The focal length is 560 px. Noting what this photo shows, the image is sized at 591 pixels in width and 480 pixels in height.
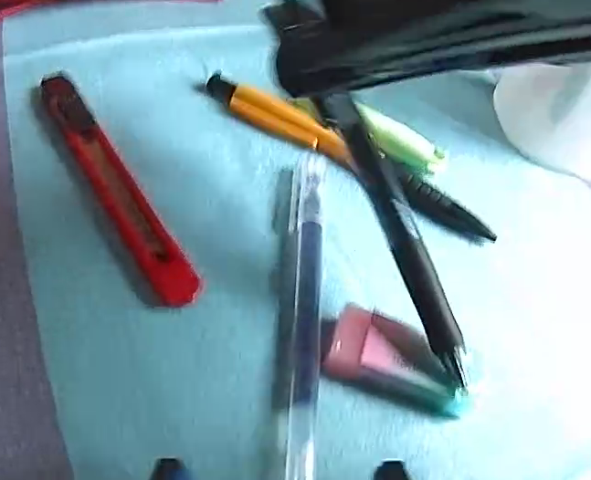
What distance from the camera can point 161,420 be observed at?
5.46 inches

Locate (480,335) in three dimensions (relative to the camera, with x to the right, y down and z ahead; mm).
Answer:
(62, 31, 179)

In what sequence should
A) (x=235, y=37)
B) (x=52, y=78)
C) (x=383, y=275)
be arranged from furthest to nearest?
(x=235, y=37) > (x=52, y=78) > (x=383, y=275)

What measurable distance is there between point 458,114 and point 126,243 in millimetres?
171

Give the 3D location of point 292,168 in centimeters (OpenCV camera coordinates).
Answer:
(-0.1, -2.7, 21.0)

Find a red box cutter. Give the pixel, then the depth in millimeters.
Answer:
(120, 184), 183 millimeters

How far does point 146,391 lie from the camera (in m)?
0.143

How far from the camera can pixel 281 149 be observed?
21.5cm

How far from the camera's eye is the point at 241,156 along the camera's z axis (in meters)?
0.208

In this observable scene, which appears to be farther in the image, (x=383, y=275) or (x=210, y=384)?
(x=383, y=275)

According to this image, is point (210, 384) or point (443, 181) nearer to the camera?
point (210, 384)

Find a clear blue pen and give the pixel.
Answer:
[300, 340]

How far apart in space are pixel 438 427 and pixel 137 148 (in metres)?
0.142

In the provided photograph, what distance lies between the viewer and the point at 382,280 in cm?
18.5

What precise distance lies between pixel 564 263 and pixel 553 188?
0.158ft

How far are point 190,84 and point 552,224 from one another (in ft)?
0.543

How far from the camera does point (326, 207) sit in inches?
7.91

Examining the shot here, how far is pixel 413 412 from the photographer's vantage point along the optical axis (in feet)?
0.509

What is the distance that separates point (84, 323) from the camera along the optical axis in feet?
0.497
